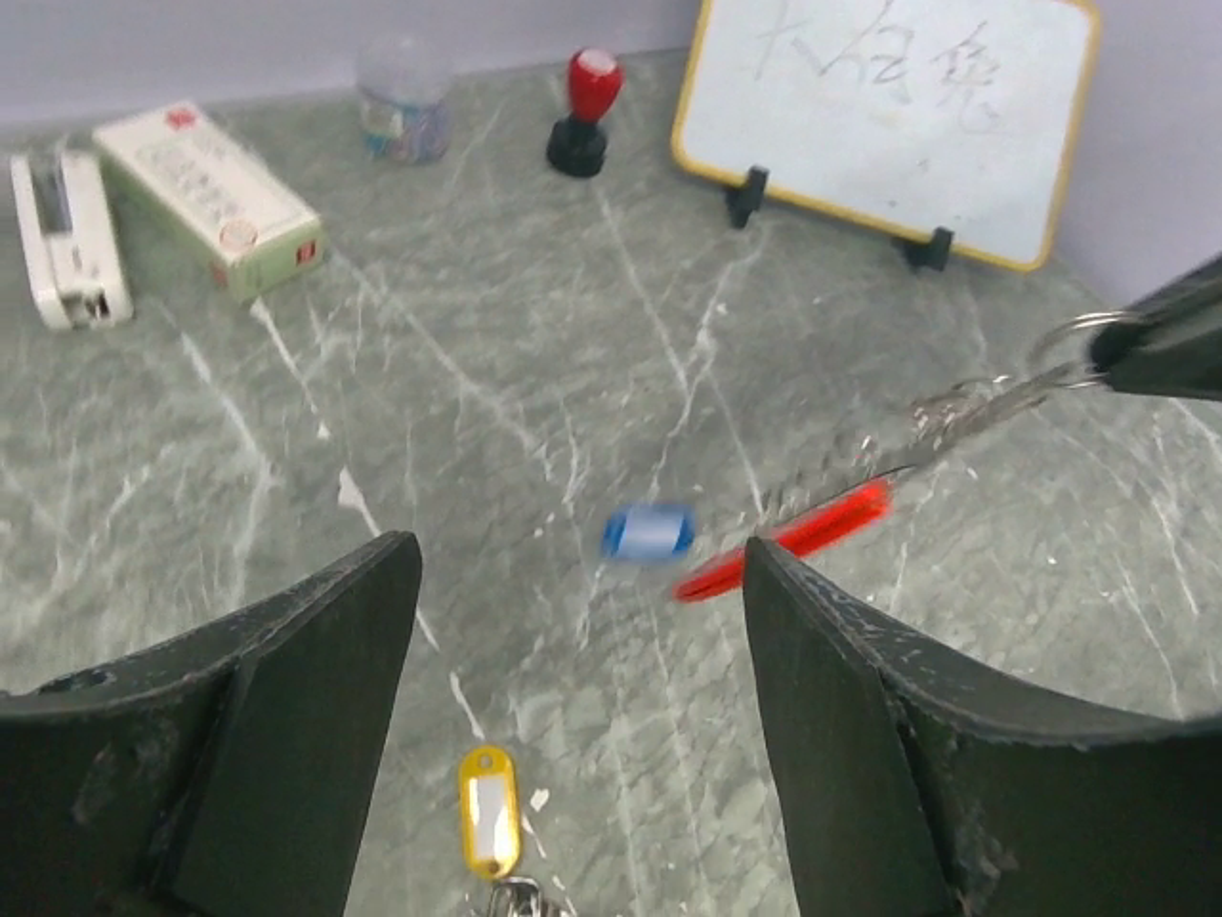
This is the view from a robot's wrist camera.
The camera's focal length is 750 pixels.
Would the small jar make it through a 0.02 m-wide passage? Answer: nope
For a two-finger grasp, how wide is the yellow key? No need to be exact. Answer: 0.02 m
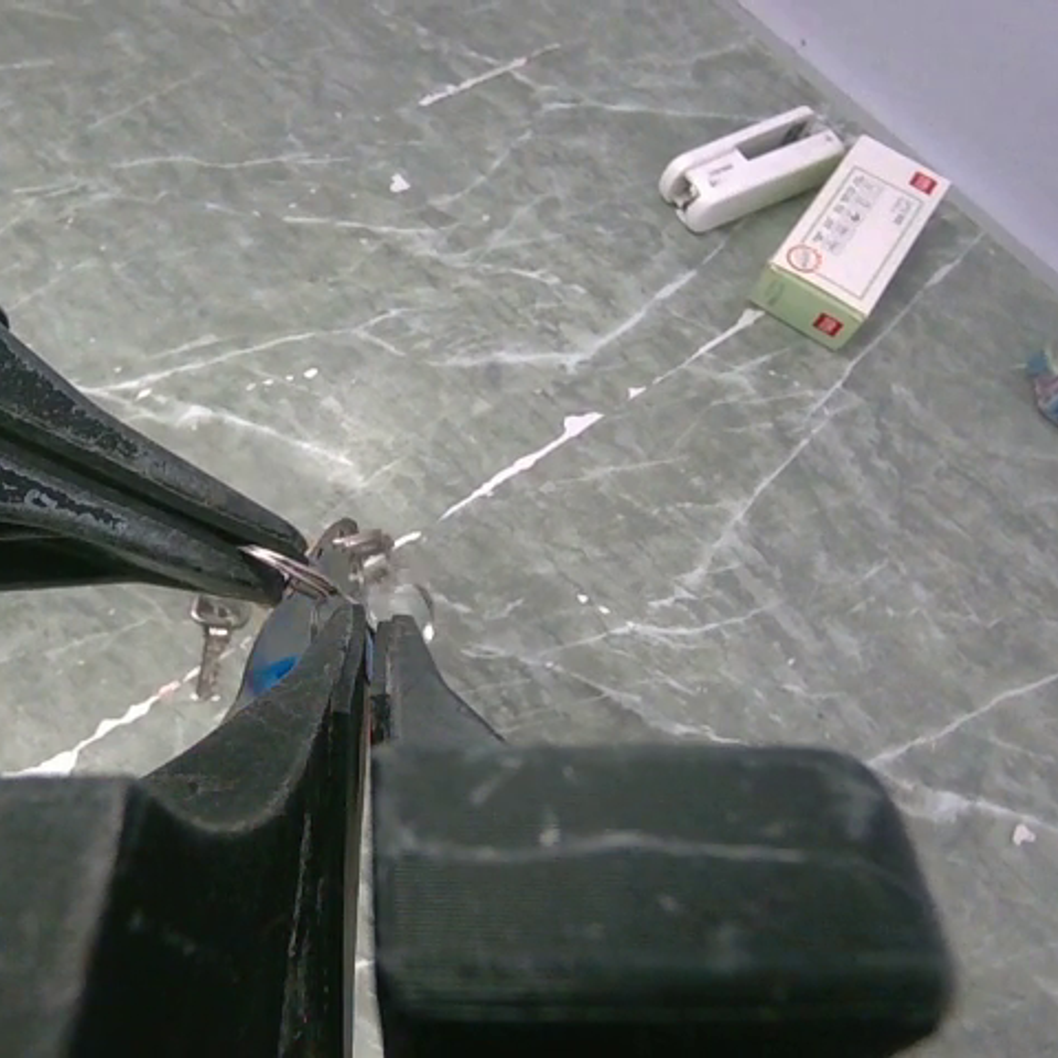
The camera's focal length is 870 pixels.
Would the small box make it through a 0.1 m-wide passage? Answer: yep
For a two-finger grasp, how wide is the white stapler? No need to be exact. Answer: 0.04 m
